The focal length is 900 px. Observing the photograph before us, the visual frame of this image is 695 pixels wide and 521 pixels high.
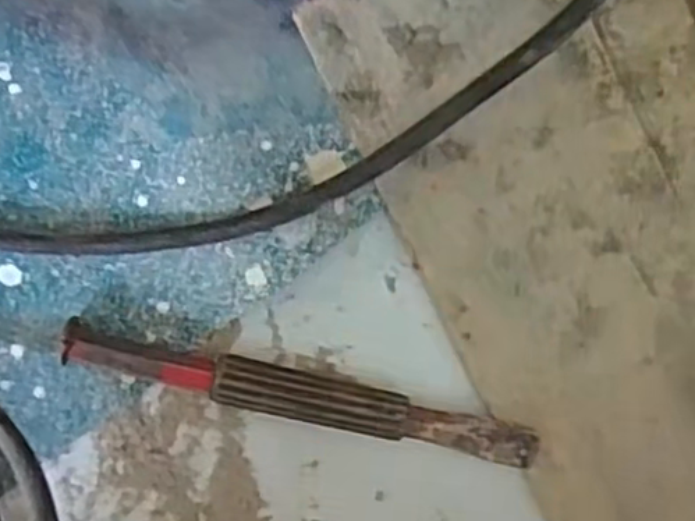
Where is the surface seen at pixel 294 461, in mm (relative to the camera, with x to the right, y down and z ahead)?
(-24, 91, 406)

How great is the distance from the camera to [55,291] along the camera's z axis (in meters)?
0.385

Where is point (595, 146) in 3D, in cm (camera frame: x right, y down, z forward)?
(10.8, -5.0, 39.0)

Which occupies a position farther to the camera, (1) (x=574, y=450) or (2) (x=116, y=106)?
(1) (x=574, y=450)

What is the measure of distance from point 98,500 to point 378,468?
12.5 cm

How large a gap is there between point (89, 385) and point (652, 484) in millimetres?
257

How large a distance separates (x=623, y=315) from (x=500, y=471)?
0.296ft

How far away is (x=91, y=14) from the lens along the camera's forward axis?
371 mm

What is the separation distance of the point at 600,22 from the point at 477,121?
0.223 feet

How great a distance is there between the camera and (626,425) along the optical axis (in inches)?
16.01

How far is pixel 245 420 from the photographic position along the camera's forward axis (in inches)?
15.85

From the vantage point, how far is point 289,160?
1.238 ft

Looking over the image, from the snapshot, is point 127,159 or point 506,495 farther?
point 506,495

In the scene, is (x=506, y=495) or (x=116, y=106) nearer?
(x=116, y=106)

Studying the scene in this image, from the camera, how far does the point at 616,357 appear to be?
404 mm

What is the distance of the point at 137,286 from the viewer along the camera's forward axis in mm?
388

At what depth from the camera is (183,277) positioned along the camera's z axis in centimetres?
38.7

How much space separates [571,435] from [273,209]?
0.171 m

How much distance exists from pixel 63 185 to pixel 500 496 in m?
0.238

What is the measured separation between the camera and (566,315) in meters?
0.399

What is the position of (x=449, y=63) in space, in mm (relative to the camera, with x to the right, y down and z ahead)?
(43, -83, 377)
